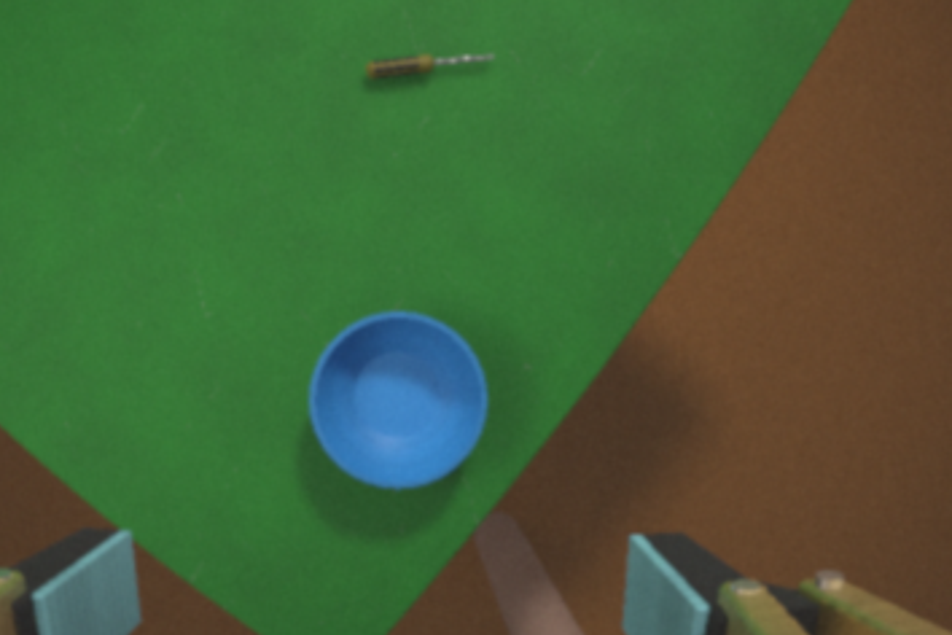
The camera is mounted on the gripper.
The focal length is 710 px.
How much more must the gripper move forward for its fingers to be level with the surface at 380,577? 31.6 centimeters
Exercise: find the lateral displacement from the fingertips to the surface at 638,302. Right: 15.0 centimeters
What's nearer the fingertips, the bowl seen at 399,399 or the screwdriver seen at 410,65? The bowl
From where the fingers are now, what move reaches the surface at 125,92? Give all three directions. Left: 19.4 centimeters, then up: 20.8 centimeters, then forward: 30.6 centimeters
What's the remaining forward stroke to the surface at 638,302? 32.4 centimeters
